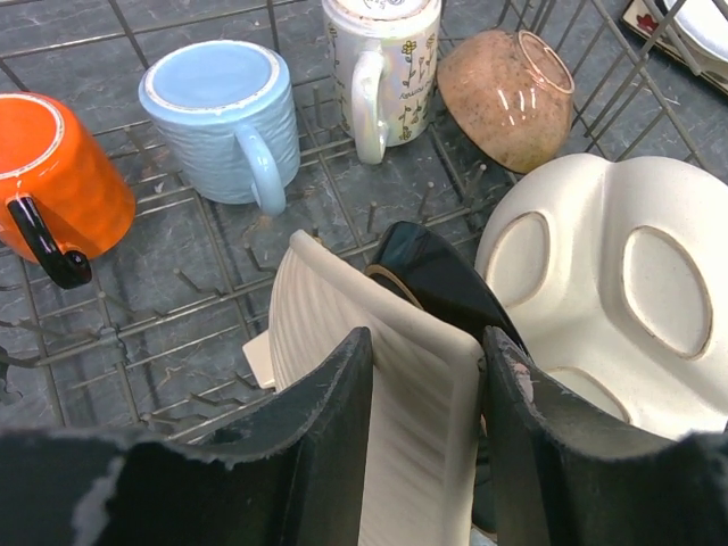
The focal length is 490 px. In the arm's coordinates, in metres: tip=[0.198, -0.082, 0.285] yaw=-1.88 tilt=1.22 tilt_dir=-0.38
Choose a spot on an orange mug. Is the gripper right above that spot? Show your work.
Orange mug: pixel (33, 181)
Spot straight below the gripper: (428, 335)
Gap right in the picture ≈ -0.211 m
Gap up in the picture ≈ 0.118 m
Picture right, in the arm's axes = (cos(yaw), sin(yaw)) = (cos(-1.88), sin(-1.88)) = (-0.304, -0.953)
Picture up, in the arm's axes = (-sin(yaw), cos(yaw)) = (0.953, -0.304)
Move = gap right × picture right + gap up × picture up = -0.211 × (-0.304, -0.953) + 0.118 × (0.953, -0.304) = (0.177, 0.165) m
Target = tip + move = (0.198, -0.082) + (0.177, 0.165) = (0.375, 0.083) m
Length of the move = √(0.177² + 0.165²) = 0.242 m
Lined up (within 0.02 m)? 0.242 ≥ 0.02, so no
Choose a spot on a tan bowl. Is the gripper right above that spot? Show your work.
Tan bowl: pixel (505, 82)
Spot straight below the gripper: (428, 335)
Gap right in the picture ≈ 0.085 m
Gap up in the picture ≈ 0.227 m
Picture right, in the arm's axes = (cos(yaw), sin(yaw)) = (cos(-1.88), sin(-1.88)) = (-0.304, -0.953)
Picture up, in the arm's axes = (-sin(yaw), cos(yaw)) = (0.953, -0.304)
Move = gap right × picture right + gap up × picture up = 0.085 × (-0.304, -0.953) + 0.227 × (0.953, -0.304) = (0.190, -0.150) m
Target = tip + move = (0.198, -0.082) + (0.190, -0.150) = (0.388, -0.232) m
Length of the move = √(0.190² + (-0.150)²) = 0.242 m
Lined up (within 0.02 m)? 0.242 ≥ 0.02, so no
